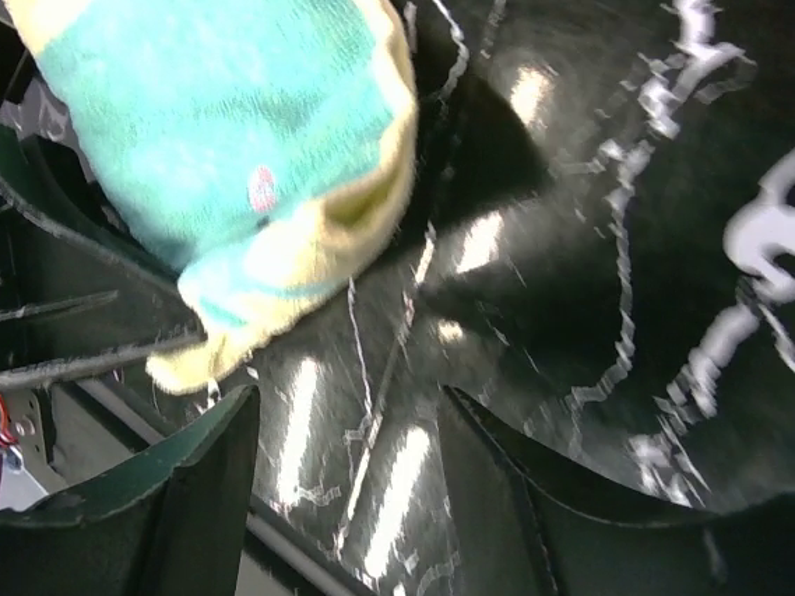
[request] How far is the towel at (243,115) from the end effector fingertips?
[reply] I'd put it at 8.4 cm.
